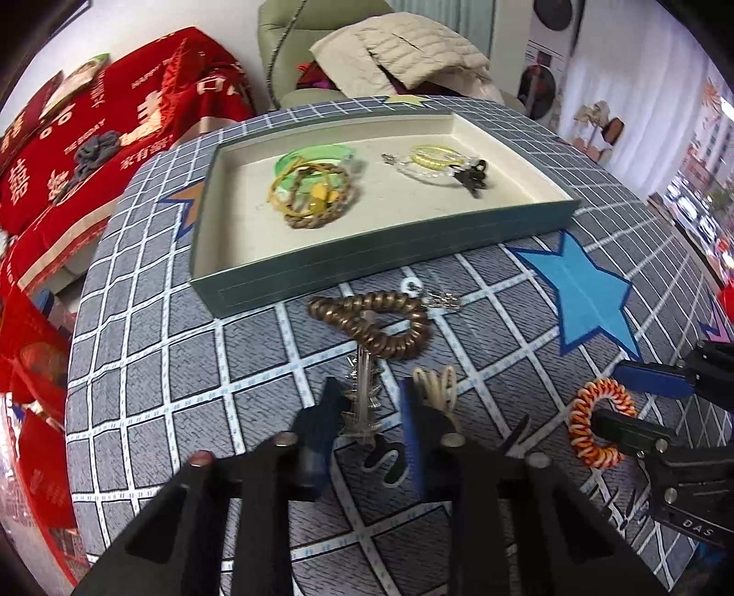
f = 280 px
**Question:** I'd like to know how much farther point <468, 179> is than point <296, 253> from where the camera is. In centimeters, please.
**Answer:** About 8.2 centimeters.

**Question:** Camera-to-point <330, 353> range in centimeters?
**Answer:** About 14.0 centimeters.

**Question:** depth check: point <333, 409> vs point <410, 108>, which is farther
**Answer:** Point <410, 108>.

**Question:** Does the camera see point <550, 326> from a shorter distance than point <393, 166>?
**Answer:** Yes.

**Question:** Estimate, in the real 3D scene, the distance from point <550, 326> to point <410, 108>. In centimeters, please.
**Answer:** About 42.9 centimeters.

